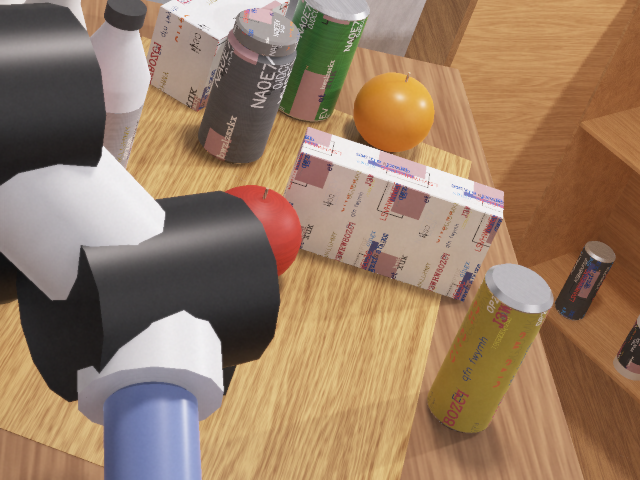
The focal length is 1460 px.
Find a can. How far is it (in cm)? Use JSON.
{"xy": [489, 347], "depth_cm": 106.4}
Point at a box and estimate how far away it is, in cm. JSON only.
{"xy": [195, 45], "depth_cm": 132.2}
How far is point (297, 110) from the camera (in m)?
1.385
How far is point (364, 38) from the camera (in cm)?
247.2
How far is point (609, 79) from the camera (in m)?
2.229
